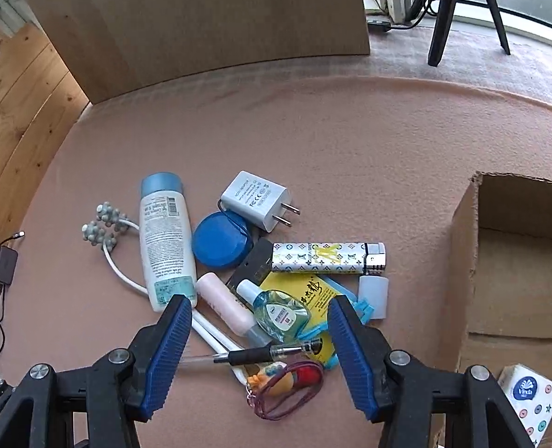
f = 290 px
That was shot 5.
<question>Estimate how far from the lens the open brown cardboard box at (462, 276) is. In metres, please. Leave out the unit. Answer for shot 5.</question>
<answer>0.139</answer>
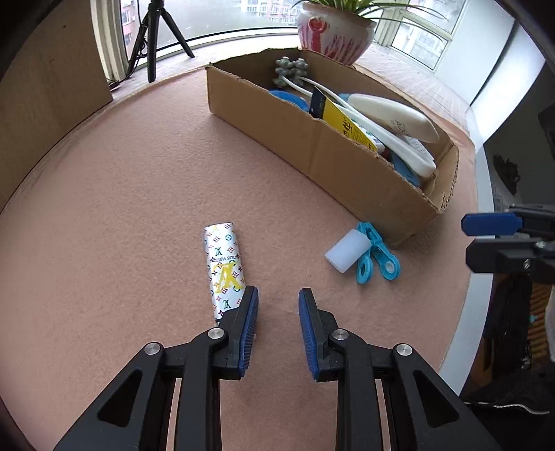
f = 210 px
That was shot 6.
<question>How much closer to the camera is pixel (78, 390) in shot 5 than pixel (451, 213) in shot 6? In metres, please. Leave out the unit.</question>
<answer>0.148</answer>
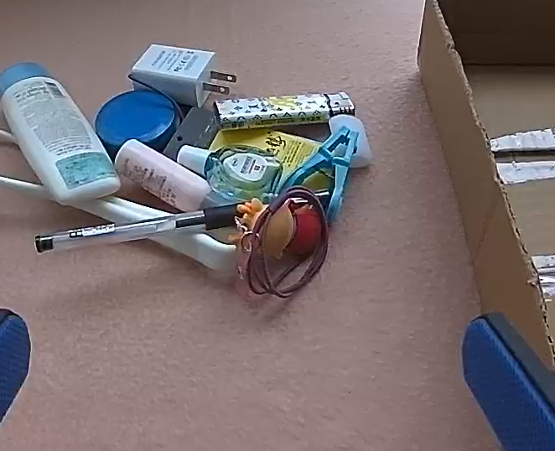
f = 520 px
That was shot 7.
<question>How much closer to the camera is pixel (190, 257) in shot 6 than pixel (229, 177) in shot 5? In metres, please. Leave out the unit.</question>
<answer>0.130</answer>
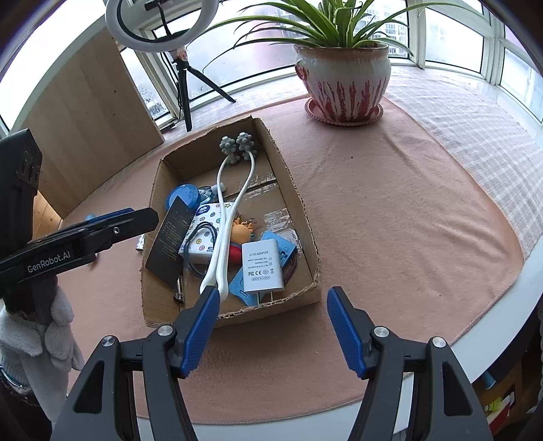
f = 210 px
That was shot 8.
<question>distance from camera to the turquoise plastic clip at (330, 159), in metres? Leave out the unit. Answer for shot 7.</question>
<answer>0.263</answer>
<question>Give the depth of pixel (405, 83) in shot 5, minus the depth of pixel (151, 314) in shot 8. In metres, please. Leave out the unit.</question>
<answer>0.089</answer>
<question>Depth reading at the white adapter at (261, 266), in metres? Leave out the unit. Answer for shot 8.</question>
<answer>0.186</answer>
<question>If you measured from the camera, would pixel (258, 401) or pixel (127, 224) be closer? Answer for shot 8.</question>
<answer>pixel (127, 224)</answer>
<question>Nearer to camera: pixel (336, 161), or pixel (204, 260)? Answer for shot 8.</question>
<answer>pixel (204, 260)</answer>
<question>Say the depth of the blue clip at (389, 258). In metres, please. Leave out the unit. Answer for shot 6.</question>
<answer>0.150</answer>
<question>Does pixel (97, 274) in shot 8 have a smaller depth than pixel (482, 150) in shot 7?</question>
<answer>no</answer>
